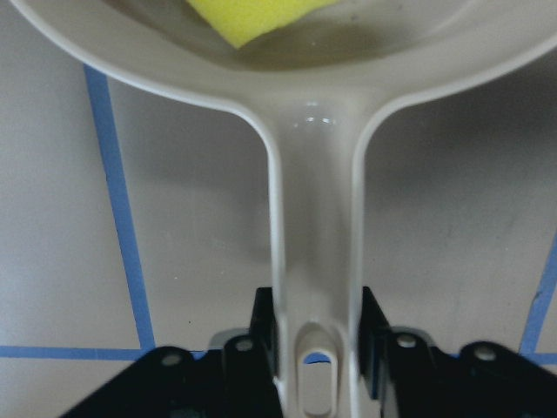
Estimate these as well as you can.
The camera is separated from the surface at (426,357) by 102 millimeters.
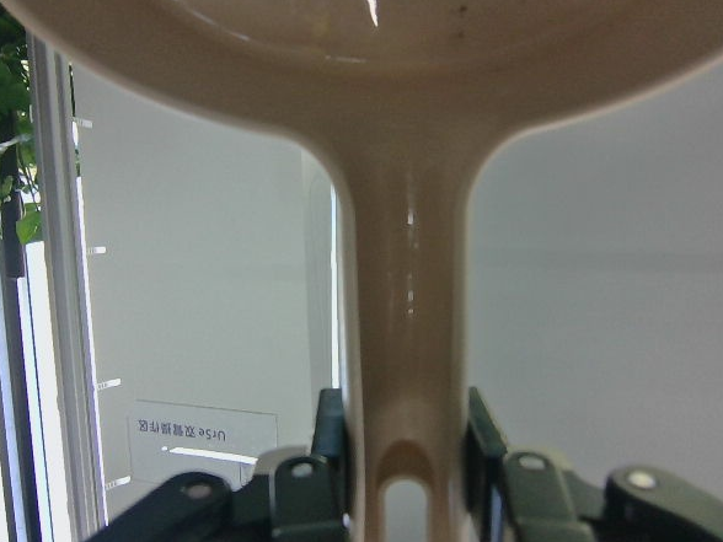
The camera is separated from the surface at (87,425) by 666 millimeters.
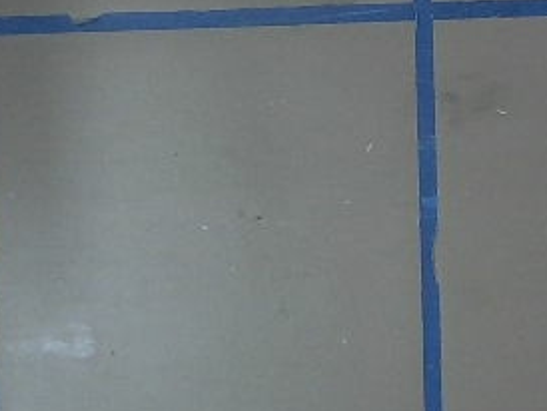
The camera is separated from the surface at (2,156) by 526 millimeters.
